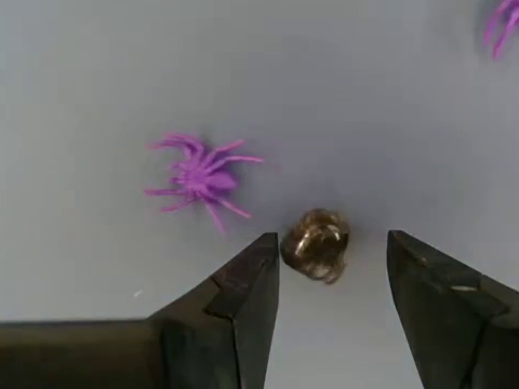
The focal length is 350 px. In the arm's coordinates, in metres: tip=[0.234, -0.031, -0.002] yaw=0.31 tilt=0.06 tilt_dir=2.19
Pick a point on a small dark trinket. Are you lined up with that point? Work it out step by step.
Small dark trinket: pixel (316, 243)
Going straight down, the gripper lands at: (330, 254)
Error right in the image: about -0.004 m
Error up in the image: about 0.006 m
Image right, in the arm's axes = (cos(yaw), sin(yaw)) = (cos(0.31), sin(0.31)) = (0.952, 0.305)
Image up, in the arm's axes = (-sin(yaw), cos(yaw)) = (-0.305, 0.952)
Move = error right * image right + error up * image up = -0.004 * (0.952, 0.305) + 0.006 * (-0.305, 0.952) = (-0.006, 0.004) m
New position = tip + move = (0.234, -0.031) + (-0.006, 0.004) = (0.228, -0.027) m
Distance to move = sqrt((-0.006)^2 + 0.004^2) = 0.007 m
Lined up (within 0.02 m)? 0.007 < 0.02, so yes
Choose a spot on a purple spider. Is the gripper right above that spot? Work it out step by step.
Purple spider: pixel (201, 176)
Going straight down, the gripper lands at: (330, 254)
Error right in the image: about -0.038 m
Error up in the image: about 0.025 m
Image right, in the arm's axes = (cos(yaw), sin(yaw)) = (cos(0.31), sin(0.31)) = (0.952, 0.305)
Image up, in the arm's axes = (-sin(yaw), cos(yaw)) = (-0.305, 0.952)
Move = error right * image right + error up * image up = -0.038 * (0.952, 0.305) + 0.025 * (-0.305, 0.952) = (-0.044, 0.012) m
New position = tip + move = (0.234, -0.031) + (-0.044, 0.012) = (0.190, -0.019) m
Distance to move = sqrt((-0.044)^2 + 0.012^2) = 0.046 m
Lined up (within 0.02 m)? 0.046 >= 0.02, so no
